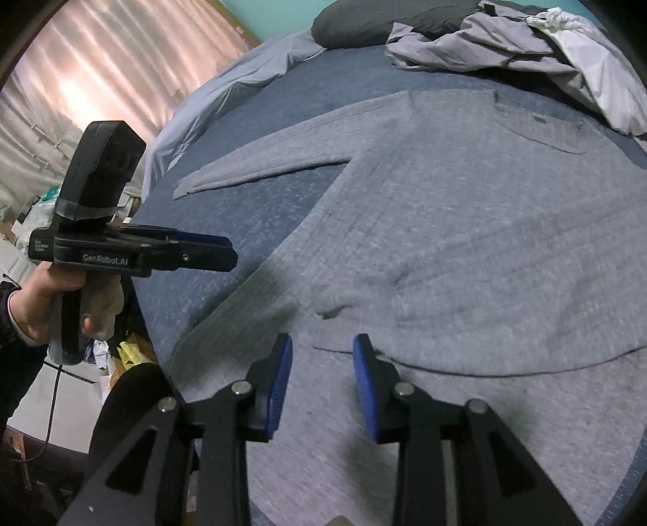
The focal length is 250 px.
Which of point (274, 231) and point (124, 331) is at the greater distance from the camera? Point (124, 331), it's more distant.
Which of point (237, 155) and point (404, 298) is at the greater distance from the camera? Point (237, 155), it's more distant.
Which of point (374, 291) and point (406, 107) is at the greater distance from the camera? Point (406, 107), it's more distant.
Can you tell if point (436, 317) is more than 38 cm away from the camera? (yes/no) no
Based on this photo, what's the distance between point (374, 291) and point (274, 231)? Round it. About 16 cm.
